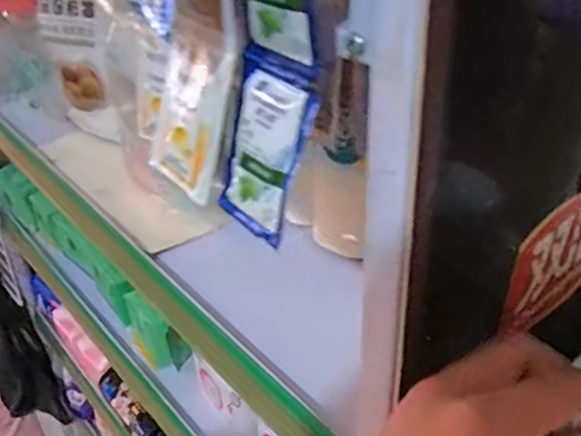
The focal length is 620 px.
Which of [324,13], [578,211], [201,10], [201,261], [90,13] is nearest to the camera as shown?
[324,13]

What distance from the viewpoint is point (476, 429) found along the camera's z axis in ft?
0.793

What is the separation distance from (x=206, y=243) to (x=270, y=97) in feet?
1.117

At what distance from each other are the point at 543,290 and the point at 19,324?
107.1 cm

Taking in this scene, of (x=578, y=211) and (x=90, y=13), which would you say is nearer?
(x=578, y=211)

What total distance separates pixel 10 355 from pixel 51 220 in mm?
536

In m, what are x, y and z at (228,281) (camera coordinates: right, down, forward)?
(-0.057, 0.058, 0.568)

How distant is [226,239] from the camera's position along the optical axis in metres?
0.569

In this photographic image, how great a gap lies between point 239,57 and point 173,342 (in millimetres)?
539

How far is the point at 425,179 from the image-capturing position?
8.88 inches

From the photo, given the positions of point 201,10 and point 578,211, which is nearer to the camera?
point 201,10

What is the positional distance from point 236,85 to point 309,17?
0.161ft

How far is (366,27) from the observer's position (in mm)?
210

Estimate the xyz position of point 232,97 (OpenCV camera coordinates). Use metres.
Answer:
(-0.023, -0.049, 0.251)

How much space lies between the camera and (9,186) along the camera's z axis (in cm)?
97.0

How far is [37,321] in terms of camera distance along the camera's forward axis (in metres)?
1.196

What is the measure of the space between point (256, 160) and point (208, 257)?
32.5cm

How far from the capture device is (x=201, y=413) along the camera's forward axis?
691 mm

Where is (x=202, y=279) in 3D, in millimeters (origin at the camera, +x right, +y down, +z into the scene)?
(-79, 56, 559)

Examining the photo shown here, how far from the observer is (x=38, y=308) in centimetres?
118.6

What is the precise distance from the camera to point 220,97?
0.252 m

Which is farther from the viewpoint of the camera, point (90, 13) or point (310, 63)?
point (90, 13)

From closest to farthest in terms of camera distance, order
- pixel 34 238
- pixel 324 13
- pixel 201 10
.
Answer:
pixel 324 13, pixel 201 10, pixel 34 238
